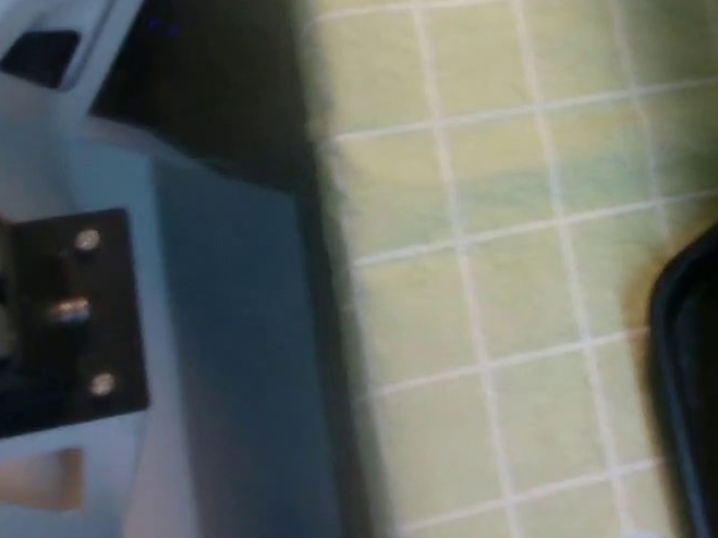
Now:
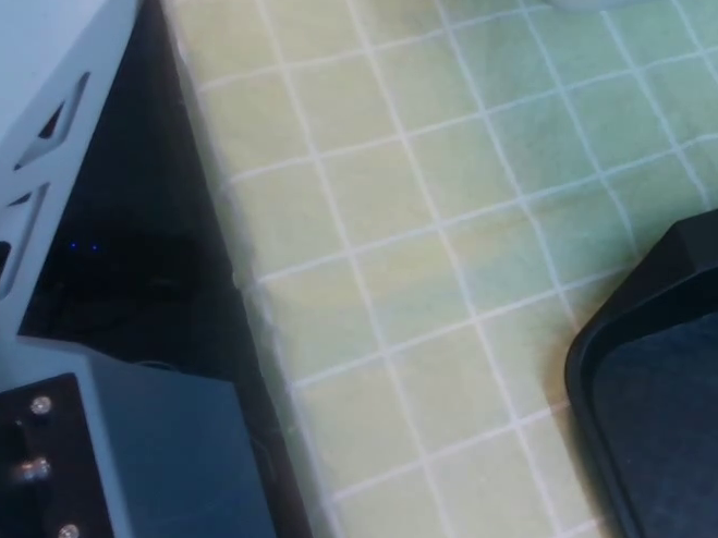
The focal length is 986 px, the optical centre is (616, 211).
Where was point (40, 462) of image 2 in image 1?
[81, 303]
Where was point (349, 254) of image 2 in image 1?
[435, 123]
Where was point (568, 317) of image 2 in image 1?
[663, 235]
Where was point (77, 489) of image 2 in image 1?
[118, 337]
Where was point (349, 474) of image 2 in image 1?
[403, 367]
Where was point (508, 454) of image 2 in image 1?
[574, 375]
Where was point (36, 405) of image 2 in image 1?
[82, 240]
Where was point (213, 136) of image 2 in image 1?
out of view
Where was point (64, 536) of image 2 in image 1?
[98, 386]
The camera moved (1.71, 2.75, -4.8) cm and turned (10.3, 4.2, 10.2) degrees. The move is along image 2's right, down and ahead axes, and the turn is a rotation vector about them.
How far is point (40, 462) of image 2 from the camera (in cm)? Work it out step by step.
Same point in image 1: (81, 303)
Lens distortion: small
Without the rotation = (81, 303) rotated by (-10.3, -4.2, -10.2) degrees = (1, 605)
Parallax in y = 605 - 462 = 143 px
Pixels from centre = 605 - 211 = 394 px
Depth = (focal length * move down - pixels from centre * move ahead) / parallax = (986 * 2.75 - 394 * (-4.8)) / 143 = (2711.5 - (-1891.2)) / 143 = 4602.7 / 143 = 32.2 cm
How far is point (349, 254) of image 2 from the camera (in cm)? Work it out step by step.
Same point in image 1: (435, 123)
Lens distortion: small
Without the rotation = (435, 123) rotated by (-10.3, -4.2, -10.2) degrees = (362, 341)
Parallax in y = 341 - 254 = 87 px
Pixels from centre = 341 - 211 = 130 px
Depth = (focal length * move down - pixels from centre * move ahead) / parallax = (986 * 2.75 - 130 * (-4.8)) / 87 = (2711.5 - (-624)) / 87 = 3335.5 / 87 = 38.3 cm
